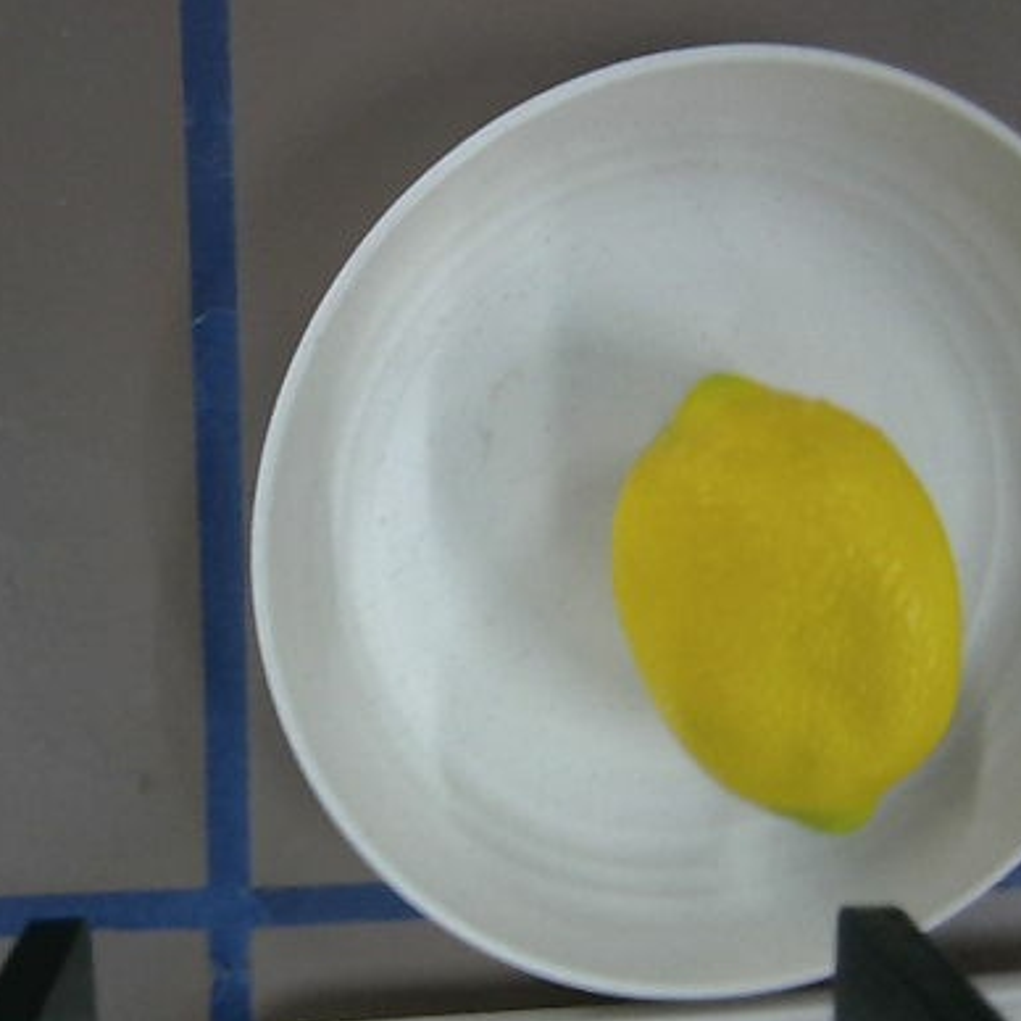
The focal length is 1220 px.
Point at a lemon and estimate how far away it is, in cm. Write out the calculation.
Pixel: (785, 603)
Edge pixels: (644, 454), (935, 744)
Apparent size = √((935 - 644)² + (744 - 454)²) = 411 px
Physical size ≈ 7.4 cm
Depth = focal length × physical size / apparent size = 1220 × 7.4 / 411 = 22.0 cm
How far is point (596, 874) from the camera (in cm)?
27.9
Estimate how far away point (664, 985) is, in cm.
26.8
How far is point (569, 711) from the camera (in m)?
0.278
